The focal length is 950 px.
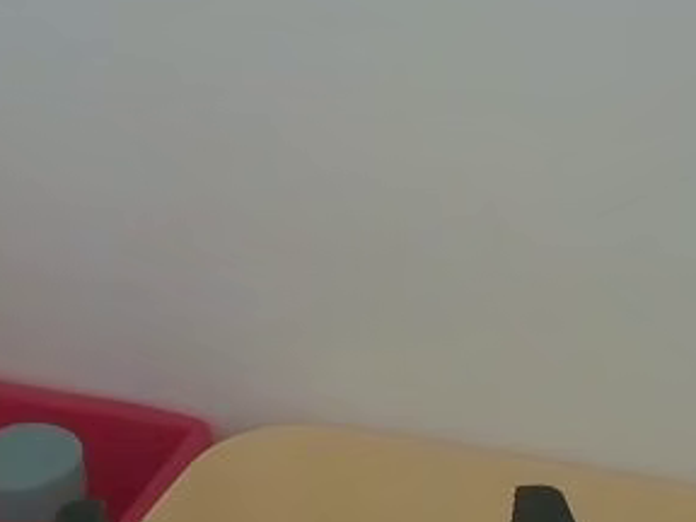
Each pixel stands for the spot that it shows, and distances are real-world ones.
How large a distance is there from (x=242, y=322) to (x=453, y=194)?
0.119 meters

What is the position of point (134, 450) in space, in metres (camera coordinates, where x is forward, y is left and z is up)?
(0.449, 0.104, -0.092)

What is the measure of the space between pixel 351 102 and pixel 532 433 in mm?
160

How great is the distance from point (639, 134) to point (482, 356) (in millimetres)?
112

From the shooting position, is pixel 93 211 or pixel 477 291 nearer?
pixel 477 291

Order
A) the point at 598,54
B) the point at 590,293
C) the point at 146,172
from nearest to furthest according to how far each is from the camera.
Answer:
1. the point at 598,54
2. the point at 590,293
3. the point at 146,172

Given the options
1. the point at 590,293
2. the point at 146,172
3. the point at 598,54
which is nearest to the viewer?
the point at 598,54

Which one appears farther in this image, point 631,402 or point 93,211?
point 93,211

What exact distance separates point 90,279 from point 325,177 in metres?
0.136

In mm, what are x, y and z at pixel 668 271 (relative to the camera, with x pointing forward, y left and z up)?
(370, -120, -5)

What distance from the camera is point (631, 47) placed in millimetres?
346

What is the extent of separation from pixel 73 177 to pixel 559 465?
0.253 metres

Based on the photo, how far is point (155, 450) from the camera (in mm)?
446

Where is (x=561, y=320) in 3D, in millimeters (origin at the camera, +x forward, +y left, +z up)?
(391, -86, -25)

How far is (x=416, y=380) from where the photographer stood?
1.385 feet

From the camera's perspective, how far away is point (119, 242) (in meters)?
0.446

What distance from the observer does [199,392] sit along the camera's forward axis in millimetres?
460

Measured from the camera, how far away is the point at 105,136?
1.401ft

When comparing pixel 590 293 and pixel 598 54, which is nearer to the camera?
pixel 598 54

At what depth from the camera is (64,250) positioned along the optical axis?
1.495ft

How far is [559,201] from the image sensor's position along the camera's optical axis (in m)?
0.373

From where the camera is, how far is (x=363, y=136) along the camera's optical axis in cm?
38.9

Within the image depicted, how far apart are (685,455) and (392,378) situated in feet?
0.411
